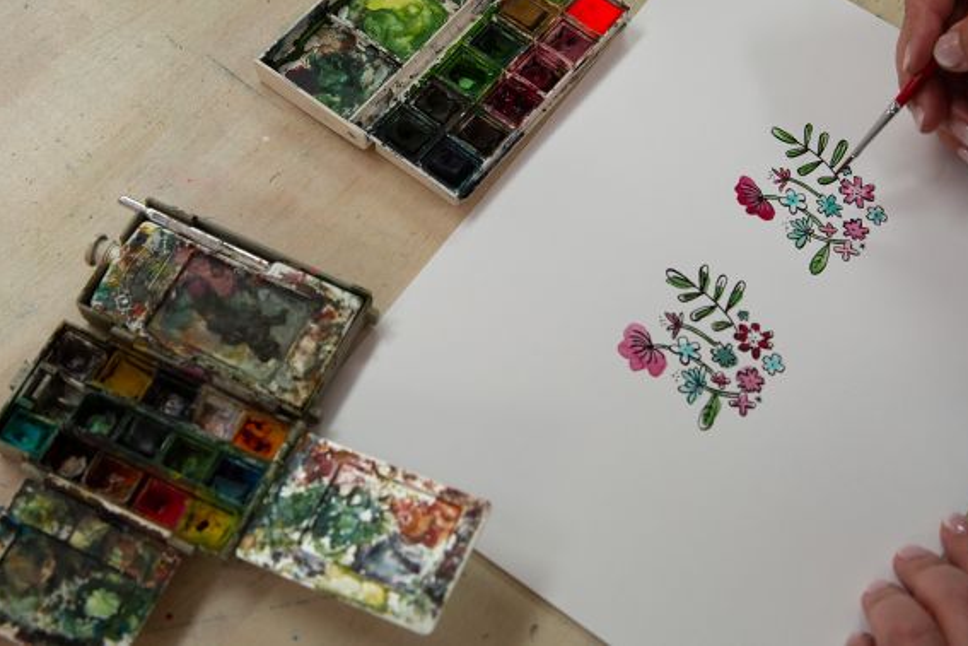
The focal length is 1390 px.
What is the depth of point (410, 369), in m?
0.553
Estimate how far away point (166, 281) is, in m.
0.521
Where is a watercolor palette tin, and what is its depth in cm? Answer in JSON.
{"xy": [446, 45], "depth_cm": 59.9}
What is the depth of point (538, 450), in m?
0.546
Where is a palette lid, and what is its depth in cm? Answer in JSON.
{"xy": [226, 306], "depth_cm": 52.3}
